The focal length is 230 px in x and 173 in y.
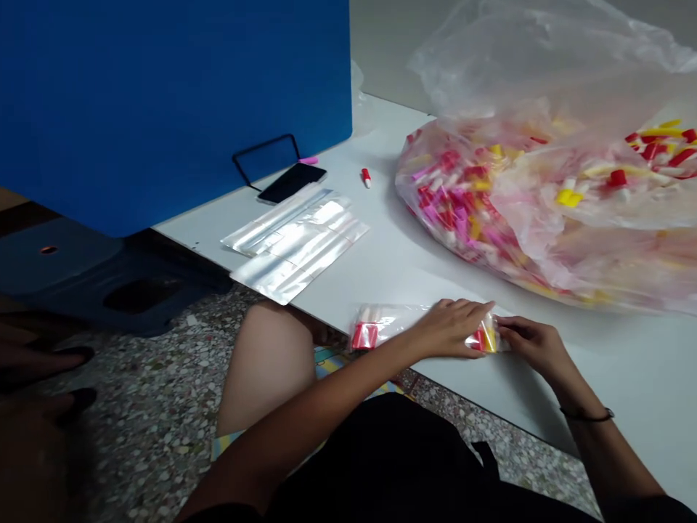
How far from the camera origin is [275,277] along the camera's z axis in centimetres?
37.1

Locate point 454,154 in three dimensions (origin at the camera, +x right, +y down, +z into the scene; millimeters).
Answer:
(178, -240, 359)

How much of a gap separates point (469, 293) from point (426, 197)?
234mm

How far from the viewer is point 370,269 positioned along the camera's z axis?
393 millimetres

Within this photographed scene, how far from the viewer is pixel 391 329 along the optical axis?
333mm

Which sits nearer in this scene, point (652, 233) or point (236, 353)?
point (652, 233)

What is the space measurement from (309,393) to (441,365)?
18.2 cm

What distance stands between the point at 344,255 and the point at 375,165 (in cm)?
36.3

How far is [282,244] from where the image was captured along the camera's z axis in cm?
39.3

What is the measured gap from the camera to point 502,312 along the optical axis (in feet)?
1.137

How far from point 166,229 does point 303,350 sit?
0.376 metres

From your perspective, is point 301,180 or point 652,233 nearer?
point 652,233

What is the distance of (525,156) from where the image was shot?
0.980ft

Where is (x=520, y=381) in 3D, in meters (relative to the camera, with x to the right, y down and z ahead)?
(0.244, 0.228, 0.290)

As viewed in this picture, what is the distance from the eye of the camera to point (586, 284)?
26.0 centimetres

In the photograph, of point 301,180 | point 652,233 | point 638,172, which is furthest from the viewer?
point 301,180

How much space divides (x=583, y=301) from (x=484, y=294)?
13.7cm

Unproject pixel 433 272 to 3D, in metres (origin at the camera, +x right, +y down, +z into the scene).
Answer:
(0.153, 0.026, 0.391)

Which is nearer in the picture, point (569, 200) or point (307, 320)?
point (569, 200)

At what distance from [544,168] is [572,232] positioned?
0.456 feet

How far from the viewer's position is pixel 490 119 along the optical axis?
15.24 inches

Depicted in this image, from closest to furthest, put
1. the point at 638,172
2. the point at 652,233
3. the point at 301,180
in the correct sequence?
1. the point at 652,233
2. the point at 638,172
3. the point at 301,180

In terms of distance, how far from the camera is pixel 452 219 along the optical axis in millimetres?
355
